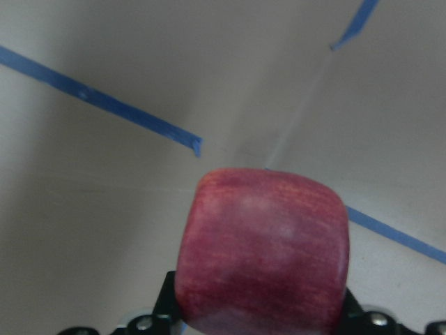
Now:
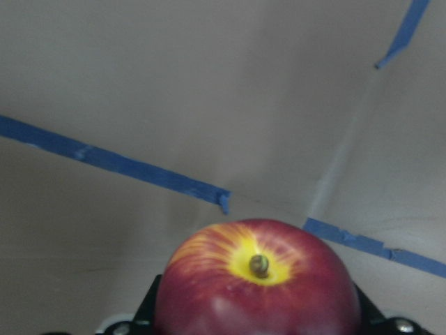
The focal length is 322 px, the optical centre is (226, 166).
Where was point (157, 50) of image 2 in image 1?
out of view
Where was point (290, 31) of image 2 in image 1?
out of view
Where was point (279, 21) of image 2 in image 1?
out of view
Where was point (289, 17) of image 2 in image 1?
out of view
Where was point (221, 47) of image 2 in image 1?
out of view
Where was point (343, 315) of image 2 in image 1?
on the gripper
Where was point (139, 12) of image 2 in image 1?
out of view
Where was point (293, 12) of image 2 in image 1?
out of view
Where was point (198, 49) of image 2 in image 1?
out of view
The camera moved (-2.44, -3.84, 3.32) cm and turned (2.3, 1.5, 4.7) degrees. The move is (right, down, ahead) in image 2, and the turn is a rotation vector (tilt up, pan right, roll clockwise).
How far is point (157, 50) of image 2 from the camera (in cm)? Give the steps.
Same point in image 1: out of view, so can't triangulate
Depth ≈ 14.1 cm
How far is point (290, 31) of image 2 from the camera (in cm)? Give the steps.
Same point in image 1: out of view, so can't triangulate
Depth ≈ 14.9 cm
